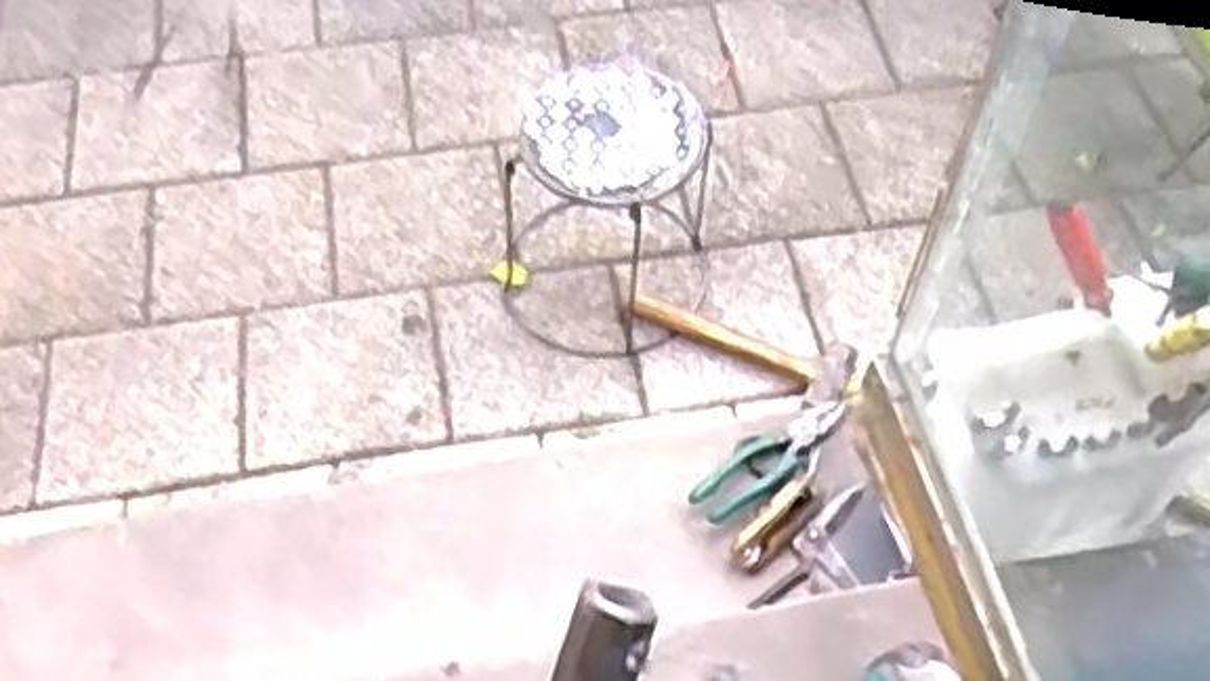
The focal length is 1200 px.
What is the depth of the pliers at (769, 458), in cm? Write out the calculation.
Opposite edges: (691, 506), (845, 405)
Real span across the view ≈ 19.1 cm
Span in pixels = √((845 - 691)² + (506 - 405)²) = 184 px
Depth = focal length · real span / span in pixels = 1200 · 19.1 / 184 = 124.6 cm
